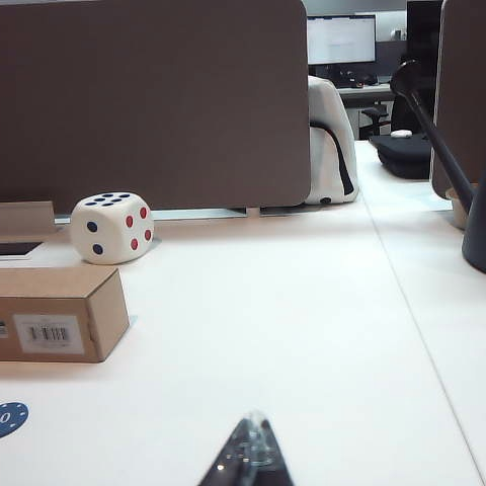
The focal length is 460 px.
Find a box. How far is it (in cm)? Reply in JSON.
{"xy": [31, 314], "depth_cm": 41.0}
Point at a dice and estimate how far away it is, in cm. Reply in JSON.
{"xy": [112, 223], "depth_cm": 60.0}
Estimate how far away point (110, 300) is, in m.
0.440
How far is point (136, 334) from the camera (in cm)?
46.3
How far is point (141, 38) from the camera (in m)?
0.671
